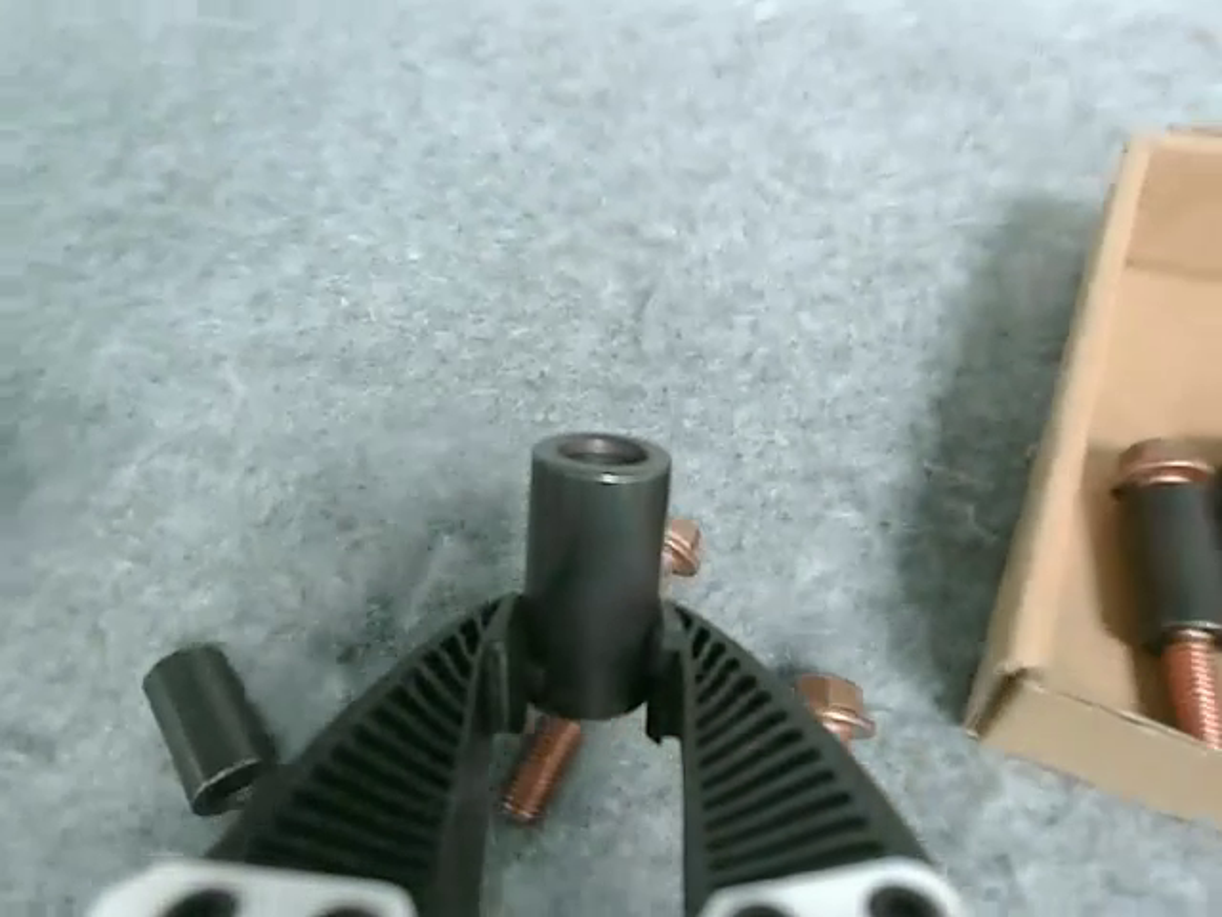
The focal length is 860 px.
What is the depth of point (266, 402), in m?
0.251
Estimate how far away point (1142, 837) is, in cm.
16.4
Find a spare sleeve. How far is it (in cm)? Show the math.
Position in the image: (207, 726)
Opposite edges: (172, 654), (239, 789)
Size in pixels = sqrt((239 - 172)^2 + (789 - 654)^2) = 151 px
Actual size: about 3.5 cm
Depth = focal length * actual size / size in pixels = 860 * 3.5 / 151 = 19.9 cm
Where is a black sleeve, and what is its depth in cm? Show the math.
Position in the image: (596, 516)
Opposite edges: (583, 719), (603, 432)
Size in pixels = sqrt((603 - 583)^2 + (719 - 432)^2) = 288 px
Actual size: about 4.1 cm
Depth = focal length * actual size / size in pixels = 860 * 4.1 / 288 = 12.2 cm
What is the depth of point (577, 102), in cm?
31.6
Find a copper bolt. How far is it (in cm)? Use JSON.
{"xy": [543, 767], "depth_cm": 17.9}
